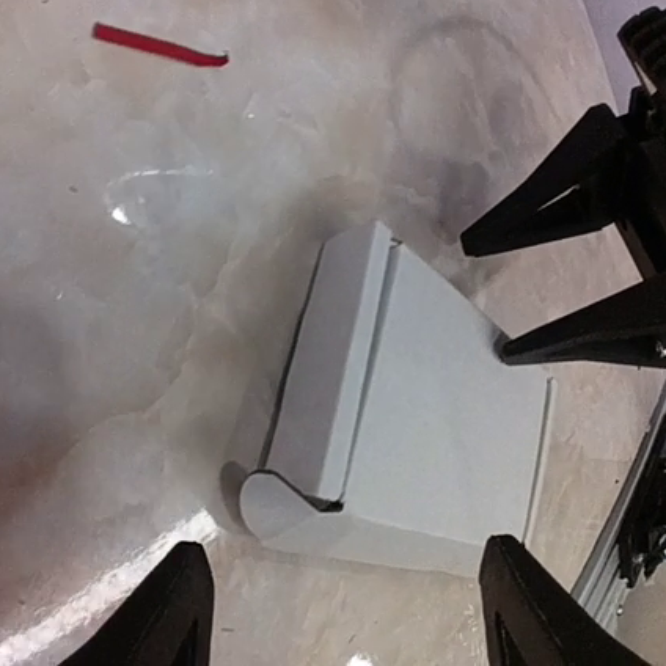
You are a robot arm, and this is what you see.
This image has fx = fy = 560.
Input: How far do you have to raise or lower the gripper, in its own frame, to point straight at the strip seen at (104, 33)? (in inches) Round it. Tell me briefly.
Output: Move the gripper 4 in up.
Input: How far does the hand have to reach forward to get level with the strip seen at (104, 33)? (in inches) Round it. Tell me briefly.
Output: Approx. 3 in.
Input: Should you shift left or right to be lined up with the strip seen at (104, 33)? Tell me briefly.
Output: The strip seen at (104, 33)? left.
